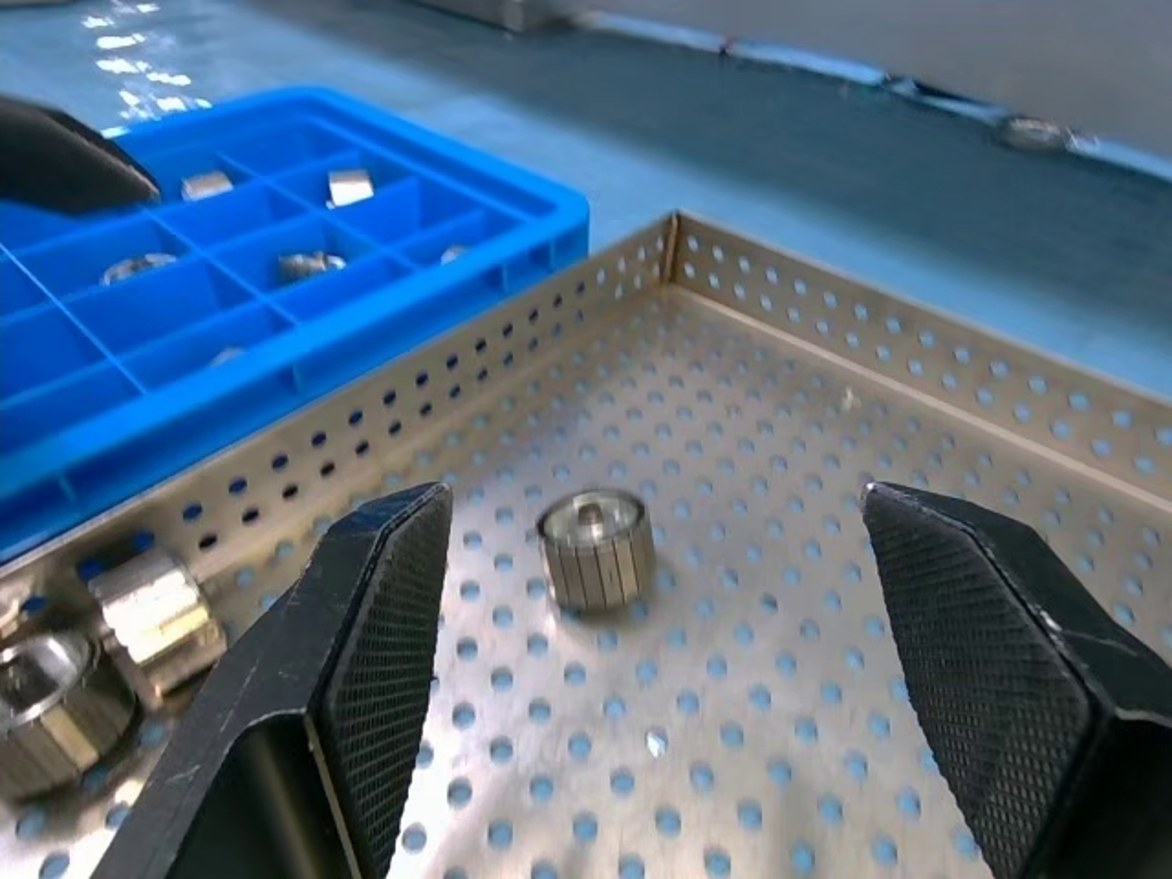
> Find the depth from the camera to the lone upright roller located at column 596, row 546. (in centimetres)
21.4 cm or so.
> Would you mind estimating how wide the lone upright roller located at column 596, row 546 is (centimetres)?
Close to 3.2 cm.
